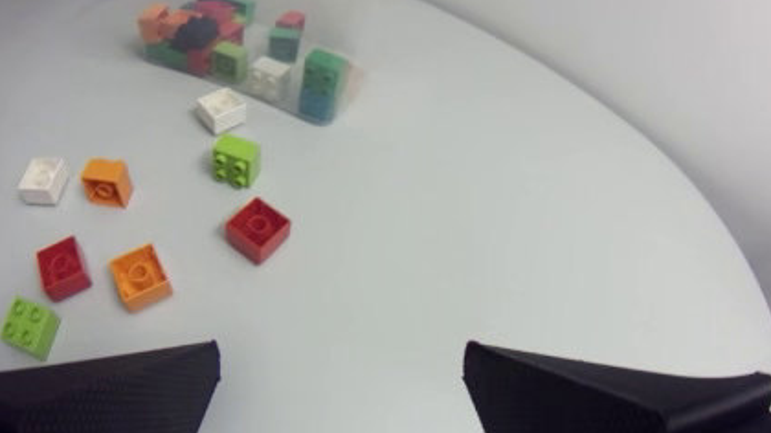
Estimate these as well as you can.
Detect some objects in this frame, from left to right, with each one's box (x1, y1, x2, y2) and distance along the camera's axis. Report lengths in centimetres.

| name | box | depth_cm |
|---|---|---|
| lime green toy brick | [0, 297, 61, 361] | 20.3 |
| white toy brick | [18, 158, 68, 205] | 26.2 |
| red toy brick | [37, 237, 92, 301] | 22.7 |
| orange toy brick | [81, 158, 132, 207] | 26.3 |
| orange toy brick | [110, 244, 173, 312] | 24.8 |
| orange toy brick | [138, 4, 169, 44] | 33.1 |
| teal toy brick | [147, 40, 187, 70] | 36.2 |
| orange toy brick | [158, 9, 200, 40] | 32.9 |
| red toy brick | [193, 0, 237, 24] | 29.5 |
| white toy brick | [196, 88, 248, 134] | 32.9 |
| lime green toy brick | [211, 134, 261, 189] | 29.1 |
| teal toy brick | [211, 40, 248, 84] | 34.0 |
| red toy brick | [218, 22, 244, 44] | 31.1 |
| red toy brick | [226, 198, 290, 264] | 28.5 |
| white toy brick | [248, 57, 292, 103] | 34.1 |
| teal toy brick | [268, 28, 301, 62] | 30.3 |
| teal toy brick | [297, 48, 351, 125] | 31.3 |

